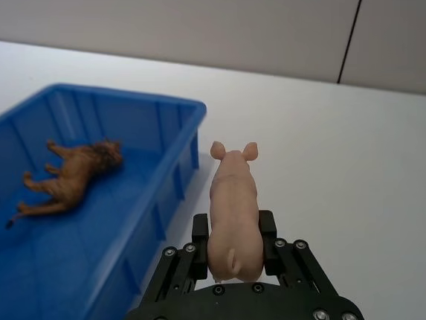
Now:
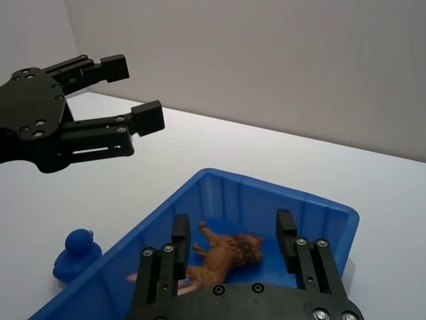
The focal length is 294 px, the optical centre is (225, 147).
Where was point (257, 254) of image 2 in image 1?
[116, 156]
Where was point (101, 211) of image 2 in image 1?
out of view
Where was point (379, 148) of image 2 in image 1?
[244, 67]
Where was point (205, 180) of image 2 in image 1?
[55, 96]
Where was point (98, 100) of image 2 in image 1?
out of view
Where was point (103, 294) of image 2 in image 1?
out of view
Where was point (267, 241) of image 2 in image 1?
[132, 151]
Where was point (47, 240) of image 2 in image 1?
out of view
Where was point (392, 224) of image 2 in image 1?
[248, 124]
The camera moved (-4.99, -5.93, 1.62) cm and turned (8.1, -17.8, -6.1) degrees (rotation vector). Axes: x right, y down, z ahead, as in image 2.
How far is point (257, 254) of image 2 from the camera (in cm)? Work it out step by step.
Match in image 1: (116, 156)
Lens distortion: small
Corrected for the turn = (116, 156) rotated by (-8.1, 17.8, 6.1) degrees = (209, 190)
Parallax in y = 190 - 254 = -64 px
Pixels from centre = 190 - 147 = 43 px
Depth = (focal length * move down - pixels from centre * move ahead) / parallax = (294 * (-5.93) - 43 * 1.62) / (-64) = (-1743.42 - 69.66) / (-64) = -1813.08 / (-64) = 28.3 cm
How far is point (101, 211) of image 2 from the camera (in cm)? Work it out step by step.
Match in image 1: out of view, so can't triangulate
Estimated depth ~ 41.6 cm
